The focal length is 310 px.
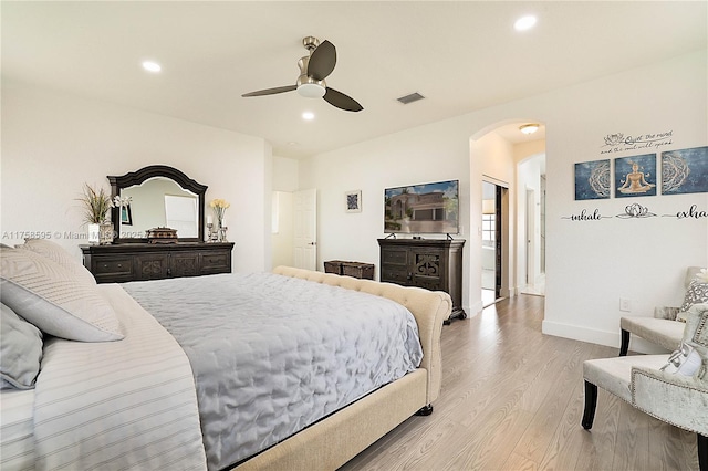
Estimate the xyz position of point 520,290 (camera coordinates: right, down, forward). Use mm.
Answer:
(3177, 1045, 5945)

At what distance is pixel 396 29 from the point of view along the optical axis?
2.43 m

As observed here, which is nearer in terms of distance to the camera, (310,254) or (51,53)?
(51,53)

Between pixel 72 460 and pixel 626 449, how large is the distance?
2.41 metres

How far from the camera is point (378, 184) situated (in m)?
5.32

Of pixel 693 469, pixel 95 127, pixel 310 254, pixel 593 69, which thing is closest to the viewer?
pixel 693 469

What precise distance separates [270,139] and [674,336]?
539cm

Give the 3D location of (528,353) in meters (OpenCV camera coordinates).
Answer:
(1.68, 1.14, 3.01)

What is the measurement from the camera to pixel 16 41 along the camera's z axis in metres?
2.59

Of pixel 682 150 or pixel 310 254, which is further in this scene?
pixel 310 254

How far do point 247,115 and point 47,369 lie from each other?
12.9ft

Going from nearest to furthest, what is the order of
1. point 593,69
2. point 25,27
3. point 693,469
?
point 693,469 → point 25,27 → point 593,69

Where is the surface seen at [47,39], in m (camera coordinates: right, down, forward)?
(-2.52, -1.61, 2.56)

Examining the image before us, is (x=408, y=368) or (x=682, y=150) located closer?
(x=408, y=368)

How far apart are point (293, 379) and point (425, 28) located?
2600 mm

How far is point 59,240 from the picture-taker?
3562mm

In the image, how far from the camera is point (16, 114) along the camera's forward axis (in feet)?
10.9

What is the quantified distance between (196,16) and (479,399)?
3.42m

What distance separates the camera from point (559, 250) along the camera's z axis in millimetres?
3488

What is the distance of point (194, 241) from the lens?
4.48 metres

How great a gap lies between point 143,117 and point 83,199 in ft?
4.15

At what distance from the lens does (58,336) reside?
1.07m

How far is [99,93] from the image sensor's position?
3.57 metres
